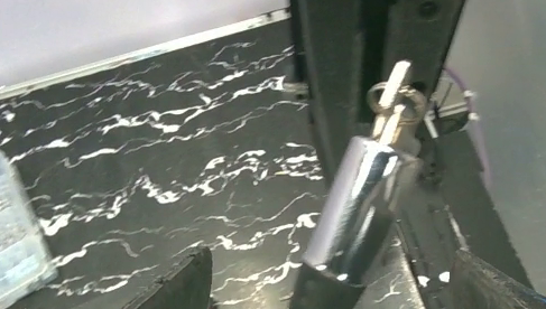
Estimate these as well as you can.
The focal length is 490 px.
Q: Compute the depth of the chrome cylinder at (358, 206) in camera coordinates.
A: 129 millimetres.
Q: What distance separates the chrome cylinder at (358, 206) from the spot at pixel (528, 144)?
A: 549 millimetres.
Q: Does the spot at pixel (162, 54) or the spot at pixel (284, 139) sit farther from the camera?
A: The spot at pixel (162, 54).
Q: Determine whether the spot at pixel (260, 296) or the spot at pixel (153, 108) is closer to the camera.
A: The spot at pixel (260, 296).
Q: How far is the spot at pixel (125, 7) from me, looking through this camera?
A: 765 millimetres.
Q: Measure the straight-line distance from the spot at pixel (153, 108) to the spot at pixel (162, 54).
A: 99 millimetres.
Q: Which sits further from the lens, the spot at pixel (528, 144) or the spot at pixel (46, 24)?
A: The spot at pixel (46, 24).
